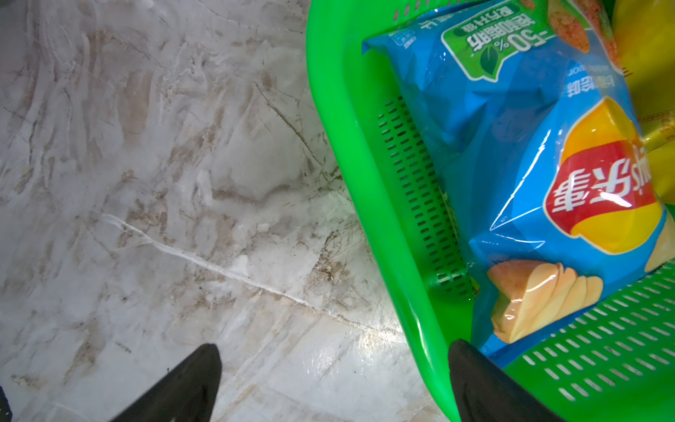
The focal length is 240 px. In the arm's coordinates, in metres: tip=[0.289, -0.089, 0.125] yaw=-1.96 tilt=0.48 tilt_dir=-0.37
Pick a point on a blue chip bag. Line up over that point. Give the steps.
Blue chip bag: pixel (509, 75)
Where the gripper would land: (335, 279)
Offset right in the picture ≈ 0.086 m
Offset up in the picture ≈ 0.115 m
Picture right, in the arm's axes = (cos(yaw), sin(yaw)) = (cos(-1.96), sin(-1.96)) = (-0.379, -0.925)
Picture up, in the arm's axes = (-sin(yaw), cos(yaw)) = (0.925, -0.379)
Move = offset right × picture right + offset up × picture up = 0.086 × (-0.379, -0.925) + 0.115 × (0.925, -0.379) = (0.074, -0.123) m
Target = tip + move = (0.289, -0.089) + (0.074, -0.123) = (0.363, -0.212) m
Distance to move = √(0.074² + (-0.123)²) = 0.144 m
Lined up before the move (within 0.02 m)? 0.144 ≥ 0.02, so no
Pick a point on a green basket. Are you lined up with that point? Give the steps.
Green basket: pixel (605, 362)
Where the gripper would land: (335, 279)
Offset right in the picture ≈ 0.158 m
Offset up in the picture ≈ -0.028 m
Picture right, in the arm's axes = (cos(yaw), sin(yaw)) = (cos(-1.96), sin(-1.96)) = (-0.379, -0.925)
Picture up, in the arm's axes = (-sin(yaw), cos(yaw)) = (0.925, -0.379)
Move = offset right × picture right + offset up × picture up = 0.158 × (-0.379, -0.925) + (-0.028) × (0.925, -0.379) = (-0.086, -0.136) m
Target = tip + move = (0.289, -0.089) + (-0.086, -0.136) = (0.203, -0.225) m
Distance to move = √((-0.086)² + (-0.136)²) = 0.161 m
Lined up (within 0.02 m)? 0.161 ≥ 0.02, so no
